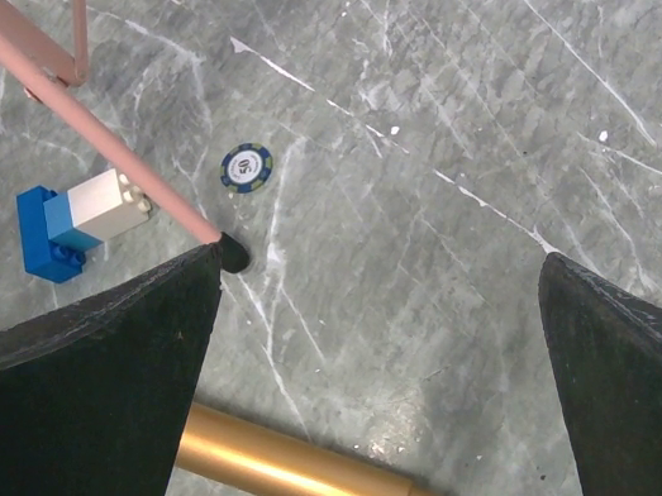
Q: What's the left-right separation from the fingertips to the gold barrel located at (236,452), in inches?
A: 3.3 left
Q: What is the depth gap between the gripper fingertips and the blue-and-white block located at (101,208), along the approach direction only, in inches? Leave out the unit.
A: 5.8
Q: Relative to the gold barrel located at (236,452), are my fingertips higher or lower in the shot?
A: higher
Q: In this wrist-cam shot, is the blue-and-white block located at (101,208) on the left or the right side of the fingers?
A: left
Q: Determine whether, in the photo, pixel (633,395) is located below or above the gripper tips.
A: below
